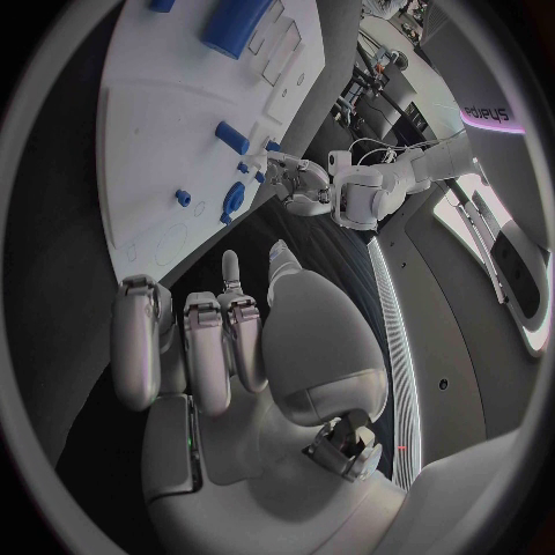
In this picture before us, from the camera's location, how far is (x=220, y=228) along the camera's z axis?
1.118 feet

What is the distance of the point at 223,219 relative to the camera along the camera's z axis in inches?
12.04

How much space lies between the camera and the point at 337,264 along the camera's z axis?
4.556ft

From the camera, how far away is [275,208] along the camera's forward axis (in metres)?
1.19

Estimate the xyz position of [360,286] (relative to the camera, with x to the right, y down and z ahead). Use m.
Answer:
(0.925, 0.075, 1.510)

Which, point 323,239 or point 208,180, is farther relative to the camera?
point 323,239

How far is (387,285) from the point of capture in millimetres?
1760

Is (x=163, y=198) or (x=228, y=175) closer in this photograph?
(x=163, y=198)

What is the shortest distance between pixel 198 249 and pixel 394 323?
1.84 meters

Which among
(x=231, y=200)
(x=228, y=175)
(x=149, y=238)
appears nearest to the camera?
(x=149, y=238)

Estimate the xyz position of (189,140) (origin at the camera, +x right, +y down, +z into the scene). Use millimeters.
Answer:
(-77, -100, 109)

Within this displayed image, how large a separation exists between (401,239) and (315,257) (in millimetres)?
1884

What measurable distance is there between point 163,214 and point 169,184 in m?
0.03

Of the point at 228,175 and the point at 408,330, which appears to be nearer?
the point at 228,175

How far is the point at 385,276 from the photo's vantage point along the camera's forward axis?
1.89 meters

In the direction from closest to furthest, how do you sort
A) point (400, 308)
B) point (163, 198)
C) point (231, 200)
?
point (163, 198)
point (231, 200)
point (400, 308)

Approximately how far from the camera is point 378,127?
1.03m

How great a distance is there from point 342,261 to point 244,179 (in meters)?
1.46

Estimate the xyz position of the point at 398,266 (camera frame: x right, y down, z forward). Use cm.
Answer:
(175.1, -12.3, 176.8)

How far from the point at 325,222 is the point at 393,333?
4.216 ft

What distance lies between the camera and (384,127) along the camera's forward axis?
98.5 cm

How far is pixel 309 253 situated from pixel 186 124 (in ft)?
3.69

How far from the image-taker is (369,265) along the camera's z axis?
87.96 inches
